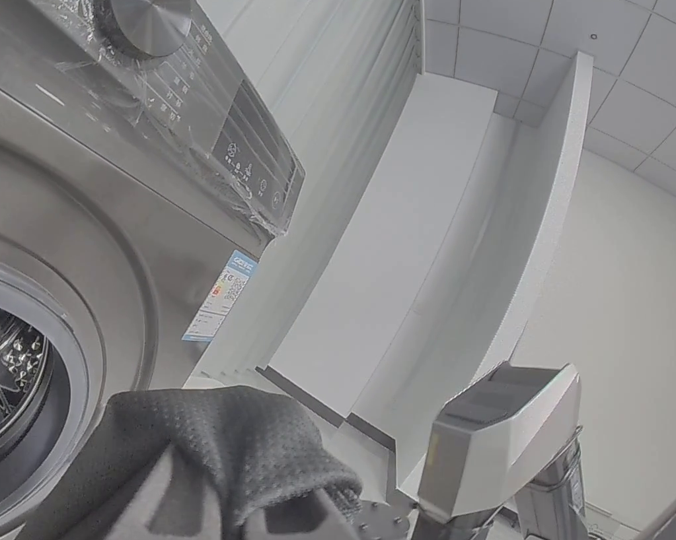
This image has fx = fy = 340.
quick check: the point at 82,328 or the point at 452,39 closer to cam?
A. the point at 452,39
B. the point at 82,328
B
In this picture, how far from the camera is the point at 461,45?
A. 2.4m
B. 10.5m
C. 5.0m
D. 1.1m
A
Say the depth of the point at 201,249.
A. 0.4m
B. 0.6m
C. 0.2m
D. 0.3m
D
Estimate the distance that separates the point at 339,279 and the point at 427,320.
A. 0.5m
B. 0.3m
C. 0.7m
C
